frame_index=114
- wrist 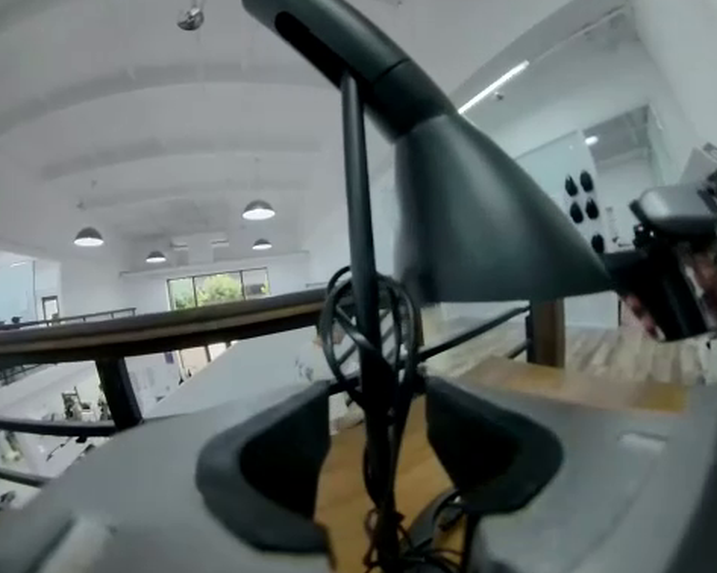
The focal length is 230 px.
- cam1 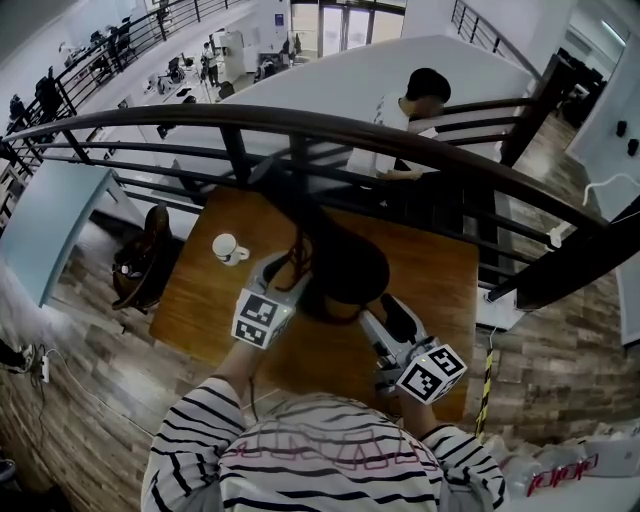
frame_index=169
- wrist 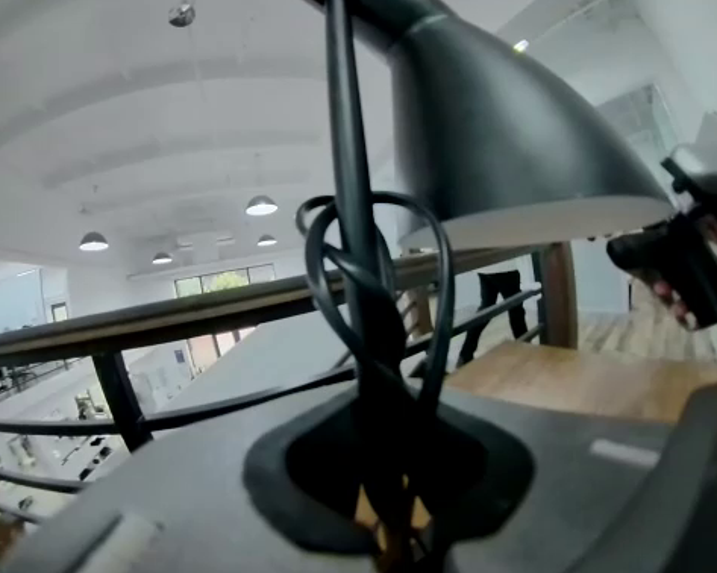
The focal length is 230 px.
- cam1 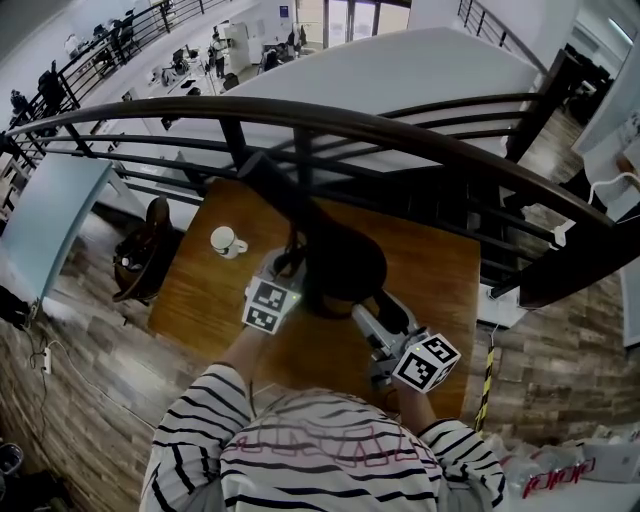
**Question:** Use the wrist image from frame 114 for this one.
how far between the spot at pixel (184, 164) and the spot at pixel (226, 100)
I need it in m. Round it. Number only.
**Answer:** 1.6

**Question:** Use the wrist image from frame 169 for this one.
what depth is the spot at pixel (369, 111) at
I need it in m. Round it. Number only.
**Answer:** 2.2

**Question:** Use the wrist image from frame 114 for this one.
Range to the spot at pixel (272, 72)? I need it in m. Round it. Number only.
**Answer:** 2.1

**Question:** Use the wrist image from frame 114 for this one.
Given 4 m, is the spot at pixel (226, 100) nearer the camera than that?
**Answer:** Yep.

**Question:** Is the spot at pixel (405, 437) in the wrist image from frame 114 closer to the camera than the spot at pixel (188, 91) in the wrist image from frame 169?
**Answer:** Yep.

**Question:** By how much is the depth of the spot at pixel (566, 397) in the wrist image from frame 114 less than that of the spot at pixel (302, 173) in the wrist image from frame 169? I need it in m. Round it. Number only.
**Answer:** 4.2

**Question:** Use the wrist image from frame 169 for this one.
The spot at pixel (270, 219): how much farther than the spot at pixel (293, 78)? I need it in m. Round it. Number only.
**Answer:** 3.5

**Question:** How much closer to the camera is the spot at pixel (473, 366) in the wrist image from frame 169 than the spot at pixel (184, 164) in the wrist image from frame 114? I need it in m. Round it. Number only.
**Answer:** 2.7

